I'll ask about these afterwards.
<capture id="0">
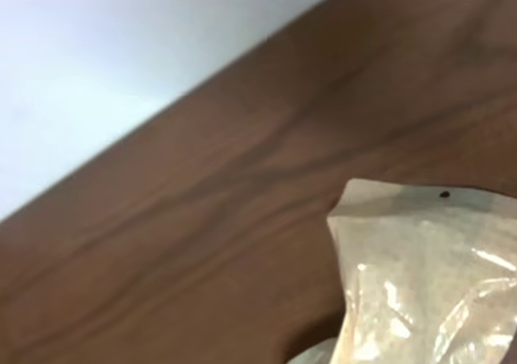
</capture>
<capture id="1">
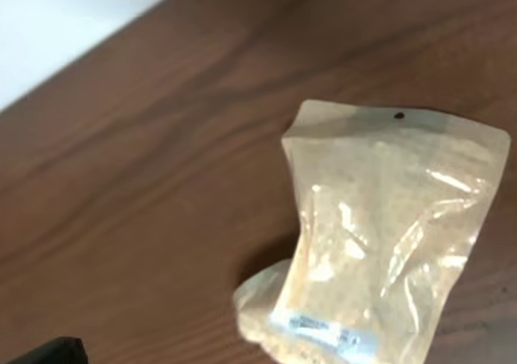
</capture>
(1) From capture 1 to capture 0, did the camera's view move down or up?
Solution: up
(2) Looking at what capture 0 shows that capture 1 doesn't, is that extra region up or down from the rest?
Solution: up
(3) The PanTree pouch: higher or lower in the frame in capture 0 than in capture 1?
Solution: lower
